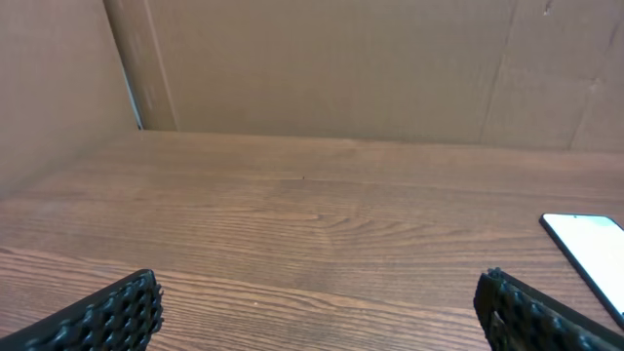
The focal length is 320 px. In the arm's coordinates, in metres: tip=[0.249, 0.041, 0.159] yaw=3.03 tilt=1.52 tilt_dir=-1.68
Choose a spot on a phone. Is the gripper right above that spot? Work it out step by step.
Phone: pixel (586, 234)
Spot straight below the gripper: below the image
Offset right in the image ≈ 0.295 m
Offset up in the image ≈ 0.200 m
Image right, in the arm's axes = (cos(yaw), sin(yaw)) = (cos(3.03), sin(3.03)) = (-0.994, 0.111)
Image up, in the arm's axes = (-sin(yaw), cos(yaw)) = (-0.111, -0.994)
Move = offset right × image right + offset up × image up = 0.295 × (-0.994, 0.111) + 0.200 × (-0.111, -0.994) = (-0.315, -0.166) m
Goal = tip + move = (0.249, 0.041) + (-0.315, -0.166) = (-0.066, -0.125) m
Distance to move = √((-0.315)² + (-0.166)²) = 0.356 m
Lined up (within 0.02 m)? 0.356 ≥ 0.02, so no
